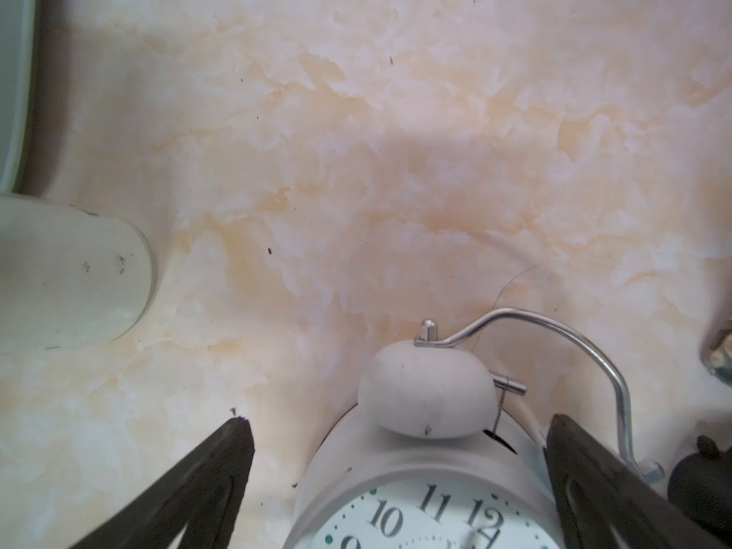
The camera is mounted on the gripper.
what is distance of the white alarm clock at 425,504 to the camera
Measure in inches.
3.4 in.
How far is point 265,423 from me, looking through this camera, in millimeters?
152 mm.
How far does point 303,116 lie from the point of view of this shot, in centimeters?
16.0 cm.
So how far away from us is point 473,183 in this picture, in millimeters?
143 mm.
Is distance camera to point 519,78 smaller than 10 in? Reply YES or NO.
YES.
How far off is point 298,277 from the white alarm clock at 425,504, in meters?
0.102 m.
